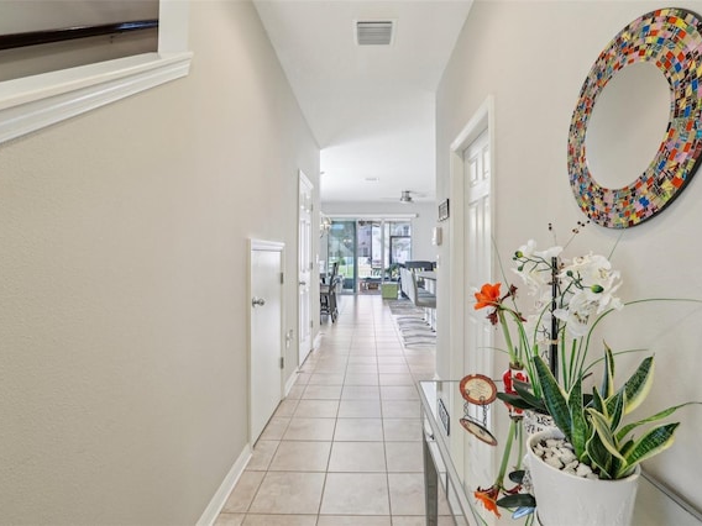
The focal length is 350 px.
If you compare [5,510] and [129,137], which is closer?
[5,510]

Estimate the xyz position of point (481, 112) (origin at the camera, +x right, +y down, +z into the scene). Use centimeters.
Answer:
(69, -79, 185)

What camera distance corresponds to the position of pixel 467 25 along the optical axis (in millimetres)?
2230

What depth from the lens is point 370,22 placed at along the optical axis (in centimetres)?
236

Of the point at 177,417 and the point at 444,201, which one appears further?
the point at 444,201

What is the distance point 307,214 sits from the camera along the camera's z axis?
173 inches

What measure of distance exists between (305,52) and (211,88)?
1.37m

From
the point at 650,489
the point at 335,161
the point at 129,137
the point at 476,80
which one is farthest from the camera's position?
the point at 335,161

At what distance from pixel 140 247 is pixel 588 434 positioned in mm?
1266

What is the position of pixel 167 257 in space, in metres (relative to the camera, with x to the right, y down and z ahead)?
(-0.67, -0.02, 1.31)

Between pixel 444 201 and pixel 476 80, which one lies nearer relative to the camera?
pixel 476 80

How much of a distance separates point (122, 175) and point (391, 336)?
481cm

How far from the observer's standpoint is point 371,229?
11.1m

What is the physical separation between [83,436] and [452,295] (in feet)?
6.93

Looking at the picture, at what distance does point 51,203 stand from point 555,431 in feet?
4.01

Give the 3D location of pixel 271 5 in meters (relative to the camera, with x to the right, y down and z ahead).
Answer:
(-0.49, -1.60, 2.21)

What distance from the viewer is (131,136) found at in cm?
110

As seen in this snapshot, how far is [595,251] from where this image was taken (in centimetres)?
91

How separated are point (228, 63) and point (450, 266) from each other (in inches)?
73.5

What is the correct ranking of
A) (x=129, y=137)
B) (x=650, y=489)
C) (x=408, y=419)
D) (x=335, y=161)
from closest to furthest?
(x=650, y=489) < (x=129, y=137) < (x=408, y=419) < (x=335, y=161)

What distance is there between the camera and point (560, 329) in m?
0.80

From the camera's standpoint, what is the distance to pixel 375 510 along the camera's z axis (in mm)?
1741

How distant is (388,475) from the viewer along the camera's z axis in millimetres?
2009
